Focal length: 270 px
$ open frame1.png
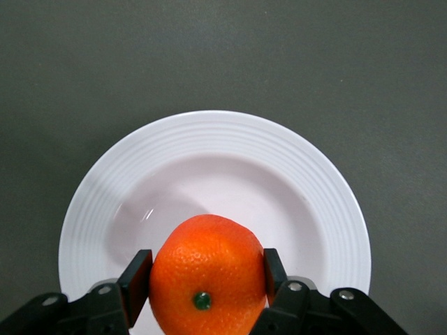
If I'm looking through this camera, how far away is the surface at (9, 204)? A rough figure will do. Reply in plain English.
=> Along the camera's viewing axis, the surface at (9, 204) is 22 cm out.
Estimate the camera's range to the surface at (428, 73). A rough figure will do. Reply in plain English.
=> The distance between the lens and the surface at (428, 73) is 21 cm.
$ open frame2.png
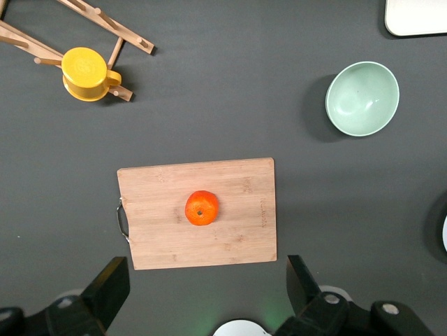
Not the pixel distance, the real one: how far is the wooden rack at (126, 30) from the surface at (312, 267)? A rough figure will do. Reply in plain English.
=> A string stretched from the wooden rack at (126, 30) to the surface at (312, 267) would measure 64 cm.
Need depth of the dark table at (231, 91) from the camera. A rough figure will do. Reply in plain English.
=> The estimated depth of the dark table at (231, 91) from the camera is 55 cm.
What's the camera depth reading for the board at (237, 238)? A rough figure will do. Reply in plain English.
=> From where the picture was taken, the board at (237, 238) is about 61 cm away.
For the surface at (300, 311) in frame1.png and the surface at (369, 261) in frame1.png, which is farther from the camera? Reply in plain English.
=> Checking the surface at (300, 311) in frame1.png against the surface at (369, 261) in frame1.png, the farther from the camera turns out to be the surface at (369, 261) in frame1.png.
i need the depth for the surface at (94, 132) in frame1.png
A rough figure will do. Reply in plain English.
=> The depth at the surface at (94, 132) in frame1.png is 22 cm.
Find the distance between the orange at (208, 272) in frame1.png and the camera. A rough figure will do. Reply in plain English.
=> The distance between the lens and the orange at (208, 272) in frame1.png is 13 cm.
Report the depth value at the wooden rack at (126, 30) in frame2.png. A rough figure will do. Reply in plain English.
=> The photo places the wooden rack at (126, 30) in frame2.png at a depth of 49 cm.
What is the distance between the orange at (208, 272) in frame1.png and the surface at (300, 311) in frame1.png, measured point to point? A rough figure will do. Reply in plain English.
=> The distance of the orange at (208, 272) in frame1.png from the surface at (300, 311) in frame1.png is about 5 cm.
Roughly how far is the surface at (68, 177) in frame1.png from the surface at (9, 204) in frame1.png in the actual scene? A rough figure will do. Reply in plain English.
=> Measured point to point, the surface at (68, 177) in frame1.png and the surface at (9, 204) in frame1.png are 6 cm apart.
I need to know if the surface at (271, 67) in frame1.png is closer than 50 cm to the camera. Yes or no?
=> yes
